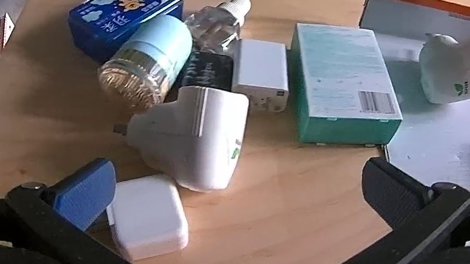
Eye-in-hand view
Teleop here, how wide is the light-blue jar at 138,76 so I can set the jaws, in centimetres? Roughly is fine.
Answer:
4 centimetres
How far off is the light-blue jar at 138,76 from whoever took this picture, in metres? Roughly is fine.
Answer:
Somewhere near 0.24 metres.
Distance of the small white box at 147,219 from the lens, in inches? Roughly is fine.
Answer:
7 inches.
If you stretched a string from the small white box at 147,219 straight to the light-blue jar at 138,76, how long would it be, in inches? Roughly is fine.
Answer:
It's about 4 inches.
